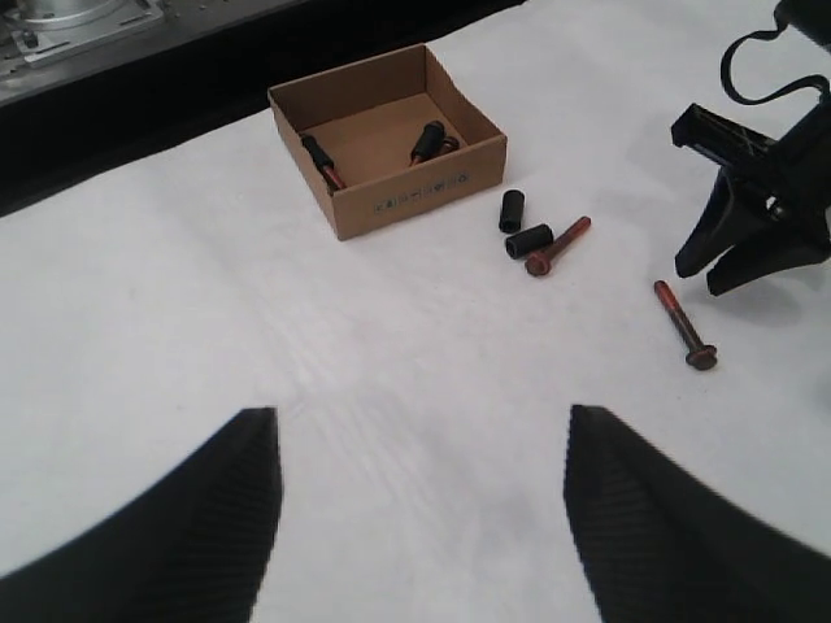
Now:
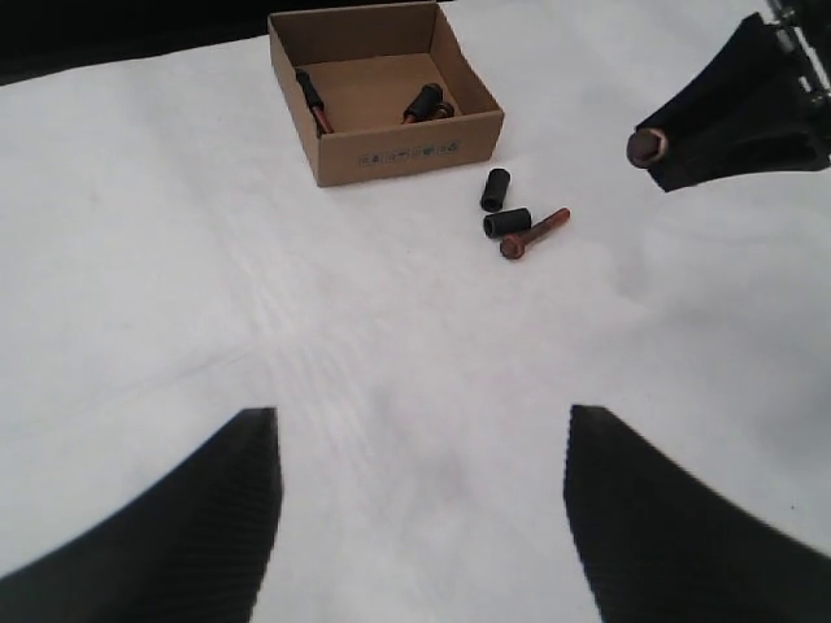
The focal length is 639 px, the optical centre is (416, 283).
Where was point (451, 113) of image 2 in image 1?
[456, 146]
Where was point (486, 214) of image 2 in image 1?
[506, 237]
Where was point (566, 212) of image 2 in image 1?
[587, 220]
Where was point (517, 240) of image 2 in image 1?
[541, 257]
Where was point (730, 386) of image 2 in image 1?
[788, 366]
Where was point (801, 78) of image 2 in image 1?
moved
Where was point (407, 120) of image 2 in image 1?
[414, 161]
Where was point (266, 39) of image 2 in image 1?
[270, 112]
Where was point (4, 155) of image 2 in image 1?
[47, 266]
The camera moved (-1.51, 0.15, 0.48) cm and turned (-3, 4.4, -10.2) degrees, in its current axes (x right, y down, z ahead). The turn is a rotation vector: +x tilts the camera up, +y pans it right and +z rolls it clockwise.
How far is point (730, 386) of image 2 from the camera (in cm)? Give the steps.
In image 1: (788, 366)
Lens distortion: small
Corrected for the turn = (788, 366) rotated by (3, -4.4, 10.2) degrees = (706, 387)
Disparity in x = 706 − 730 = -24 px
Pixels from centre = 706 − 416 = 290 px
Depth = (focal length × move right − pixels from centre × move ahead) ÷ disparity = (639 × (-1.51) − 290 × 0.48) ÷ (-24) = (-964.89 − 139.2) ÷ (-24) = -1104.09 ÷ (-24) = 46.0 cm
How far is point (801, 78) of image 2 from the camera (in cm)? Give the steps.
In image 1: it moved, so can't triangulate
Estimated depth ≈ 26.0 cm
